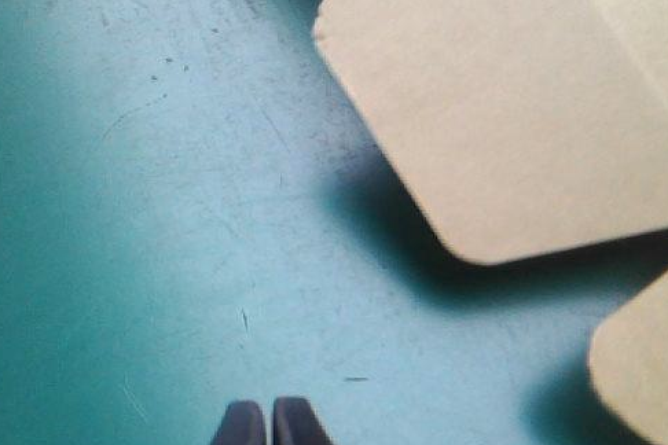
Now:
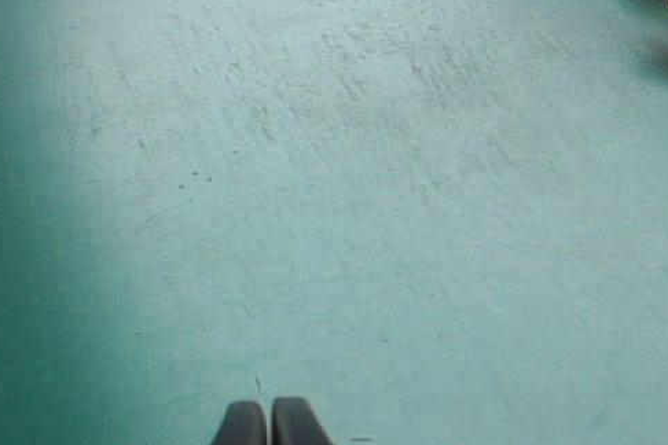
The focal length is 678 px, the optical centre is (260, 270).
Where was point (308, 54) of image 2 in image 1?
out of view
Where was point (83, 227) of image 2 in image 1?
[42, 130]
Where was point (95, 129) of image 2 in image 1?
[49, 2]
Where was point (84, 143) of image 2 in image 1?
[37, 21]
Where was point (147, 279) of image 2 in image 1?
[119, 195]
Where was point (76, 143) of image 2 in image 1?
[28, 21]
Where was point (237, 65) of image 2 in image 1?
out of view
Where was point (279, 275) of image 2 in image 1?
[267, 188]
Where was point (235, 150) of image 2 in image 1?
[215, 29]
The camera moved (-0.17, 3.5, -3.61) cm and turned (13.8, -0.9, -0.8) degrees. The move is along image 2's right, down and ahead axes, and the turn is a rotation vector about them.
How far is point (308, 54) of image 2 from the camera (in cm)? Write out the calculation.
Match in image 1: out of view, so can't triangulate
Depth ≈ 47.3 cm
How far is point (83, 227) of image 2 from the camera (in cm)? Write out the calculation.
Match in image 1: (42, 130)
Lens distortion: small
With the camera's turn undone = (42, 130) rotated by (-13.8, 0.9, 0.8) degrees = (59, 293)
Parallax in y = 293 − 227 = 66 px
Pixels from centre = 293 − 270 = 23 px
Depth = (focal length × move down − pixels from centre × move ahead) / parallax = (678 × 3.5 − 23 × (-3.61)) / 66 = (2373 − (-83.03)) / 66 = 2456.03 / 66 = 37.2 cm
